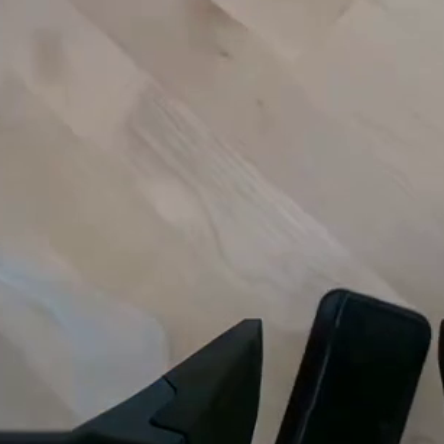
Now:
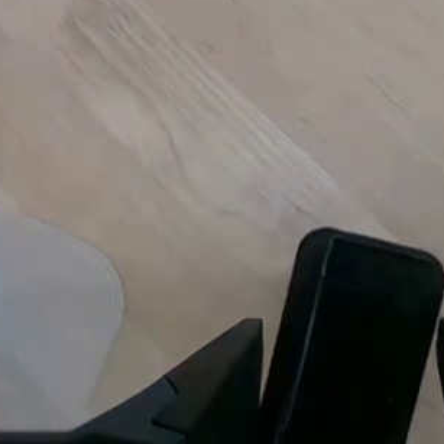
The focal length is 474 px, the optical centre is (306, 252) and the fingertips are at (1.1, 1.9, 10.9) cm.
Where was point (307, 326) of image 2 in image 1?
[321, 367]
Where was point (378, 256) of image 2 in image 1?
[379, 314]
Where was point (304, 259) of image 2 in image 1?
[322, 315]
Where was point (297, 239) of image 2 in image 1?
[317, 298]
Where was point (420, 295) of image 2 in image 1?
[411, 346]
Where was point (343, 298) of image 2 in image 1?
[351, 346]
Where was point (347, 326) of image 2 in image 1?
[359, 370]
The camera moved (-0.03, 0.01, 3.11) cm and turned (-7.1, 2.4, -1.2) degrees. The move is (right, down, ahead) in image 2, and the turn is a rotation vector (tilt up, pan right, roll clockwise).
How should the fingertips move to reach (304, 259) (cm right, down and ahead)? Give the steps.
In image 1: (322, 315)
Lens distortion: small
Corrected for the turn = (322, 315) rotated by (7.1, -2.4, 1.2) degrees = (301, 256)
Disparity in x = 301 − 304 = -3 px, too small to triangulate
Depth ≈ 10.5 cm
Right of the camera = (x − centre x) × depth / focal length = (304 − 306) × 10.5 / 474 = 0.0 cm
Down from the camera = (y − centre y) × depth / focal length = (259 − 252) × 10.5 / 474 = 0.2 cm
From the fingertips = (right, down, depth) − fingertips = (0.0, 0.2, 10.5) − (1.1, 1.9, 10.9) = (-1.1, -1.7, -0.4) cm
Between the fingers? maybe
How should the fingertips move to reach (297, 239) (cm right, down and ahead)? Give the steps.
In image 1: (317, 298)
Lens distortion: small
Corrected for the turn = (317, 298) rotated by (7.1, -2.4, 1.2) degrees = (297, 239)
Disparity in x = 297 − 297 = 0 px, too small to triangulate
Depth ≈ 17.9 cm
Right of the camera = (x − centre x) × depth / focal length = (297 − 306) × 17.9 / 474 = -0.3 cm
Down from the camera = (y − centre y) × depth / focal length = (239 − 252) × 17.9 / 474 = -0.5 cm
From the fingertips = (right, down, depth) − fingertips = (-0.3, -0.5, 17.9) − (1.1, 1.9, 10.9) = (-1.4, -2.4, 7.0) cm
Between the fingers? no
